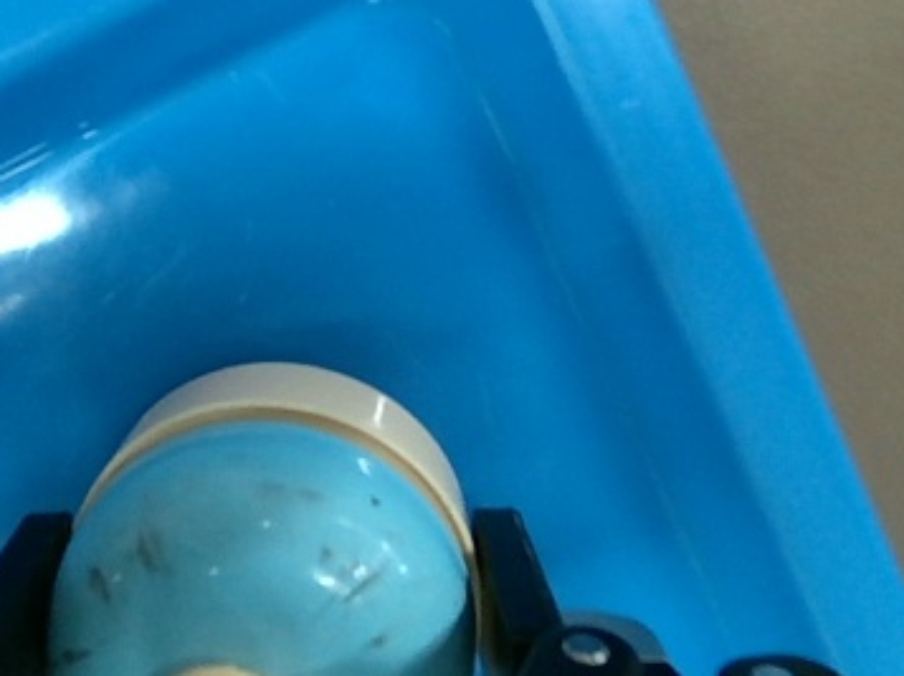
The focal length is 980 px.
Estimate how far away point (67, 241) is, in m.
0.163
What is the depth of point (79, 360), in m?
0.166
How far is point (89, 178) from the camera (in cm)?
16.1
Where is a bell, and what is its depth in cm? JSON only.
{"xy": [267, 583], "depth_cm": 11.7}
